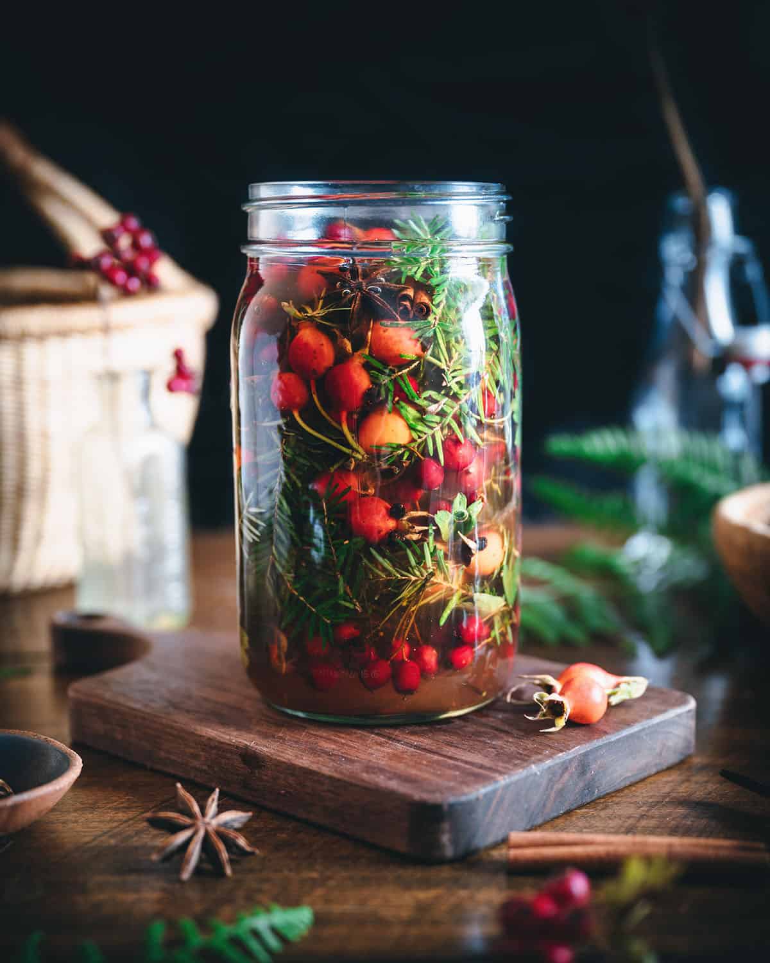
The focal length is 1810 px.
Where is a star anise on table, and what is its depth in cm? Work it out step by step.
Location: (201, 833)
Opposite edges: (147, 822), (256, 850)
Size in the image = sqrt((256 - 147)^2 + (850 - 822)^2) = 113 px
True size: about 3.4 cm
Distance = focal length * true size / size in the image = 1810 * 3.4 / 113 = 54.5 cm
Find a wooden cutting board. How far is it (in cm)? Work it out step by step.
Location: (377, 761)
Opposite edges: (74, 718), (690, 751)
Size in the image = sqrt((690 - 74)^2 + (751 - 718)^2) = 617 px
True size: about 19.7 cm
Distance = focal length * true size / size in the image = 1810 * 19.7 / 617 = 57.8 cm
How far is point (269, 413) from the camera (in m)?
0.58
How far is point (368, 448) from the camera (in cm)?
56.4
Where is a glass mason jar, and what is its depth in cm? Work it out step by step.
Location: (378, 451)
Opposite edges: (375, 181), (378, 720)
Size in the image = sqrt((378 - 375)^2 + (720 - 181)^2) = 539 px
True size: about 17.1 cm
Distance = focal length * true size / size in the image = 1810 * 17.1 / 539 = 57.4 cm
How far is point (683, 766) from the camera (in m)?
0.61
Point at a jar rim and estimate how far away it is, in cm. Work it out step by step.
Location: (371, 192)
Opposite edges: (249, 194), (505, 192)
Size in the image = sqrt((505 - 249)^2 + (194 - 192)^2) = 256 px
True size: about 8.1 cm
Distance = focal length * true size / size in the image = 1810 * 8.1 / 256 = 57.3 cm
